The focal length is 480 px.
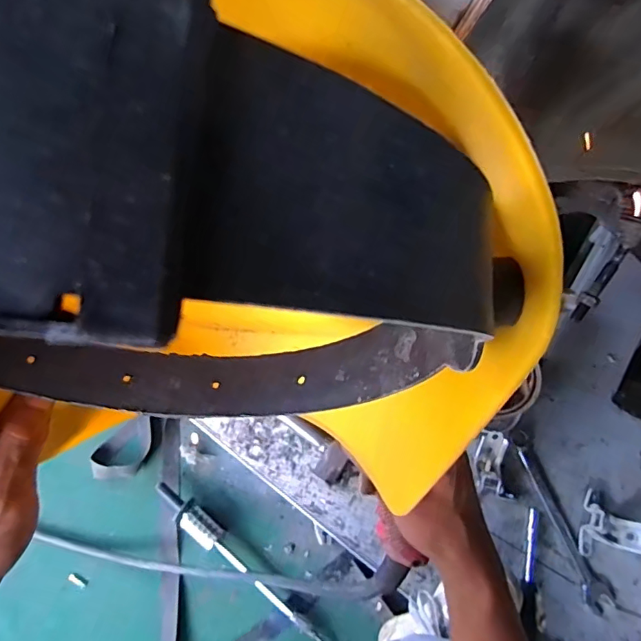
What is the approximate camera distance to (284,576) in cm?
123.7

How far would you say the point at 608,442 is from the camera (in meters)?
0.898

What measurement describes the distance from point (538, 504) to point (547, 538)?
5.4 cm

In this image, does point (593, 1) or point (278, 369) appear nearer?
point (278, 369)

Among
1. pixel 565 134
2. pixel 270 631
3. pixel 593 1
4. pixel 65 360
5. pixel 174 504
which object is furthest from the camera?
pixel 174 504

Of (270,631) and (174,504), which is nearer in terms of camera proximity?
(270,631)

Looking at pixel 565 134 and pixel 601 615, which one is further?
pixel 601 615

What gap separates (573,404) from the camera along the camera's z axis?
92.0 cm

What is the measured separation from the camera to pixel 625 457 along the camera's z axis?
0.888m

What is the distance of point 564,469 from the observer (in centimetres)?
86.8

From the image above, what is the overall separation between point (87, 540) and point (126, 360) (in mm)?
1341

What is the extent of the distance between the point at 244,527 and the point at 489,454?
764 mm

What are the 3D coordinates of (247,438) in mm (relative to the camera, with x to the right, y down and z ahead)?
(-135, 215, 877)

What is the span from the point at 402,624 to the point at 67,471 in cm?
96.4

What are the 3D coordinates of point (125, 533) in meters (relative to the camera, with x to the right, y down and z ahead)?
(-0.533, 0.577, 1.307)

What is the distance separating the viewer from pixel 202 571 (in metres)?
1.239

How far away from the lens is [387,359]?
16.7cm

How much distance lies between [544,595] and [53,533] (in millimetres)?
1192

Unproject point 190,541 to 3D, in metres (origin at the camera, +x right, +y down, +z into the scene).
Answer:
(-0.343, 0.577, 1.261)

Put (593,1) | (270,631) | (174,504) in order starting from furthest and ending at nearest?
(174,504)
(270,631)
(593,1)

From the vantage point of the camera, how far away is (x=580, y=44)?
0.424m

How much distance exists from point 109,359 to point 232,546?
1.207 metres

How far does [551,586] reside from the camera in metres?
0.790
